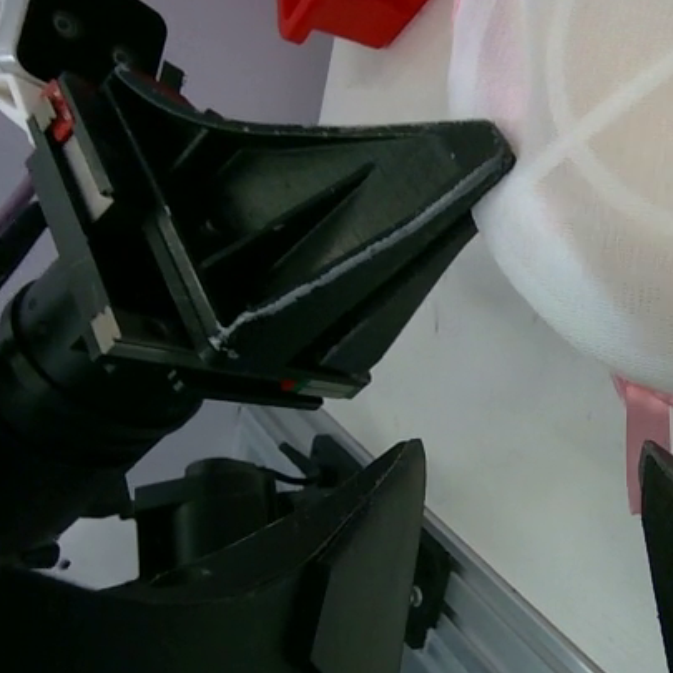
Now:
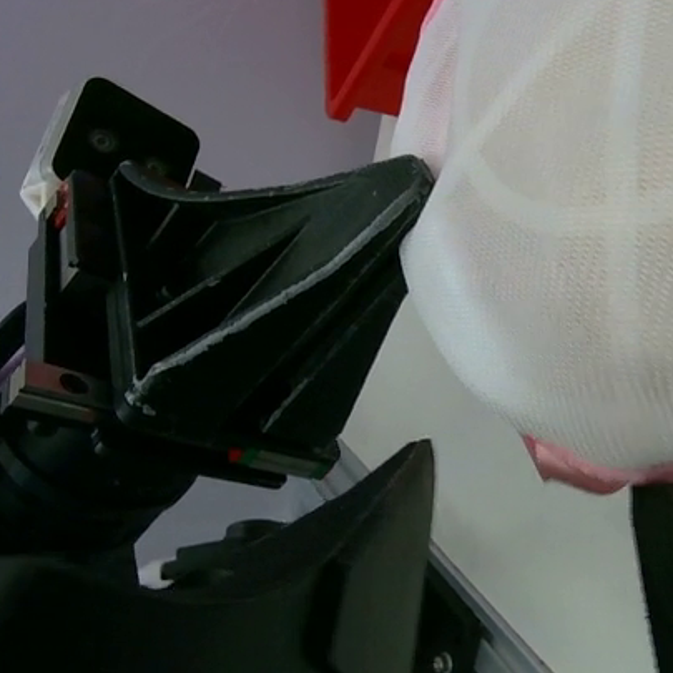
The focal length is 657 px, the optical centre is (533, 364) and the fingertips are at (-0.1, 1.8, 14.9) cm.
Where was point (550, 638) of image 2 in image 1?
[517, 562]
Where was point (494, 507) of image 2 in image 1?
[464, 439]
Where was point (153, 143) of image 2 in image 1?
[119, 30]
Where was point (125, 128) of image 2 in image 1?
[88, 11]
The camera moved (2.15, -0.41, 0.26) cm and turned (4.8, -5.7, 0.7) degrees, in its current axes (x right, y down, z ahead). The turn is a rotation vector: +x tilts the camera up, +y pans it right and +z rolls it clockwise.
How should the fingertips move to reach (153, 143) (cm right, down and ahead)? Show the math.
In image 1: (119, 30)
Lens distortion: small
Corrected for the turn = (119, 30) rotated by (-4.8, 5.7, -0.7) degrees = (215, 116)
Shift in x = 215 - 153 = 62 px
Pixels from centre = 215 - 533 = -318 px
Depth = (focal length * move right - pixels from centre * move ahead) / shift = (657 * 2.15 - (-318) * 0.26) / 62 = (1412.55 - (-82.68)) / 62 = 1495.23 / 62 = 24.1 cm
Right of the camera: about -14.2 cm
Down from the camera: about -8.2 cm
Offset = (right, down, depth) - fingertips = (-14.2, -8.2, 24.1) - (-0.1, 1.8, 14.9) = (-14.1, -10.0, 9.2) cm
Between the fingers? no
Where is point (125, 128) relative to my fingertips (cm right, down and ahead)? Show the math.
In image 1: (88, 11)
Lens distortion: small
Corrected for the turn = (88, 11) rotated by (-4.8, 5.7, -0.7) degrees = (189, 101)
Shift in x = 189 - 125 = 64 px
Pixels from centre = 189 - 533 = -344 px
Depth = (focal length * move right - pixels from centre * move ahead) / shift = (657 * 2.15 - (-344) * 0.26) / 64 = (1412.55 - (-89.44)) / 64 = 1501.99 / 64 = 23.5 cm
Right of the camera: about -14.9 cm
Down from the camera: about -8.5 cm
Offset = (right, down, depth) - fingertips = (-14.9, -8.5, 23.5) - (-0.1, 1.8, 14.9) = (-14.8, -10.3, 8.6) cm
Between the fingers? no
